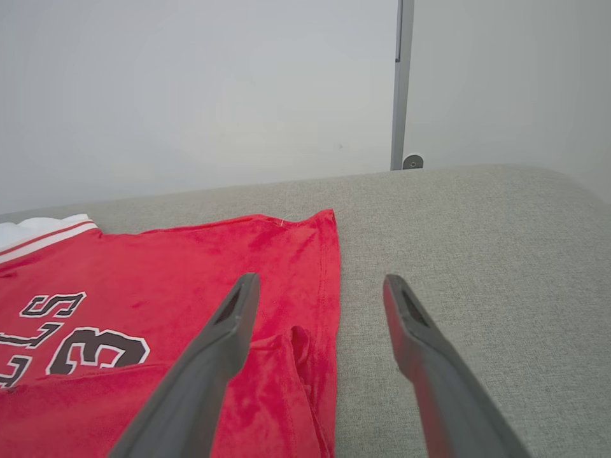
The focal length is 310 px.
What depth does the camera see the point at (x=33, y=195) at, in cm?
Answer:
About 64.3 cm from the camera.
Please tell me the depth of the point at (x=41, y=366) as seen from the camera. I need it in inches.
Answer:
Around 9.4 in.
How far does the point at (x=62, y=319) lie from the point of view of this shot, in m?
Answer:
The point at (x=62, y=319) sits about 0.271 m away.
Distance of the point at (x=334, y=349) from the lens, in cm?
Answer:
Close to 21.5 cm.
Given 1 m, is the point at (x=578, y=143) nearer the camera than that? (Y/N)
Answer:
Y
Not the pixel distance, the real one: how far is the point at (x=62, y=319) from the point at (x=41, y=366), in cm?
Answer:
I'd say 4.2 cm.
